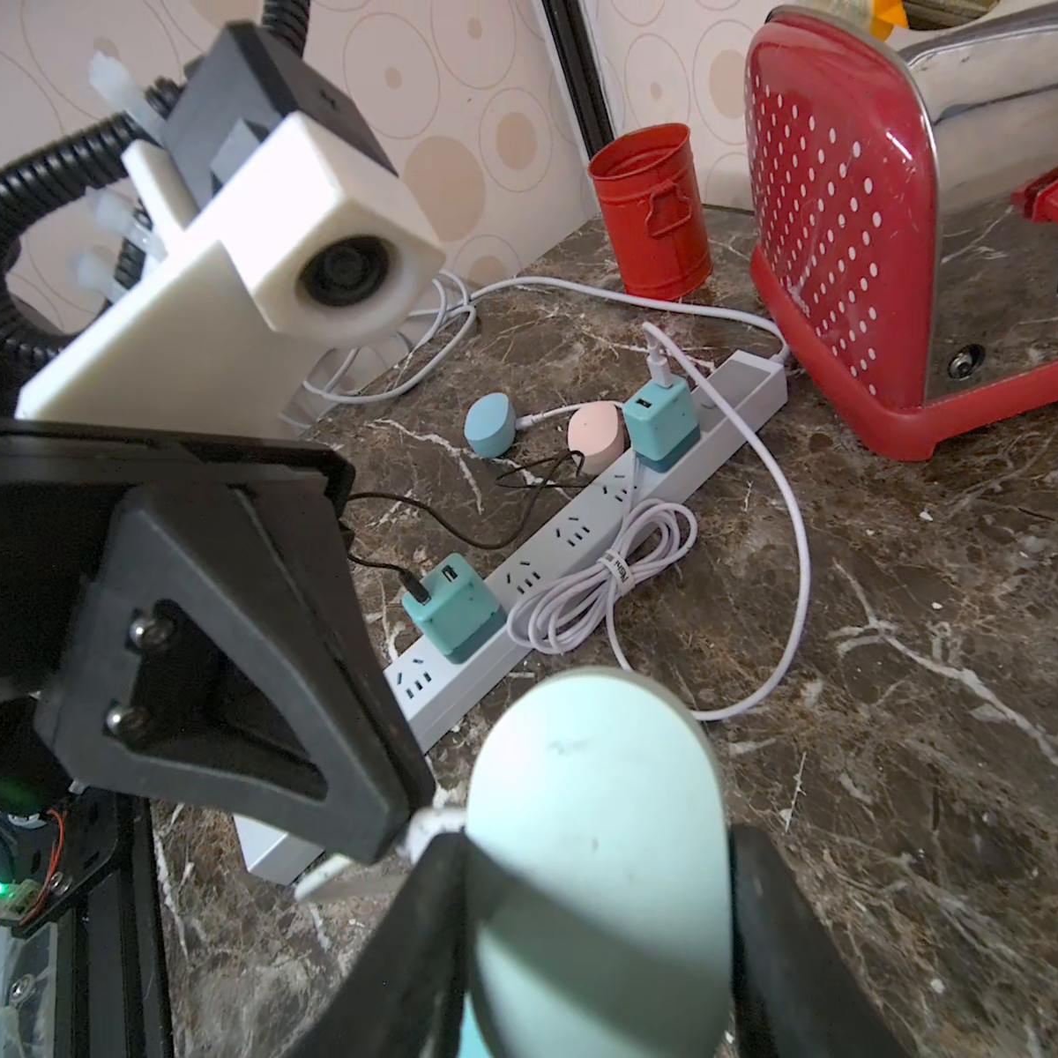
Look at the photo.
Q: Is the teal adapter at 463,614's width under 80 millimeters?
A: Yes.
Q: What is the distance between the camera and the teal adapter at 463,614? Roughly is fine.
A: 327 millimeters.
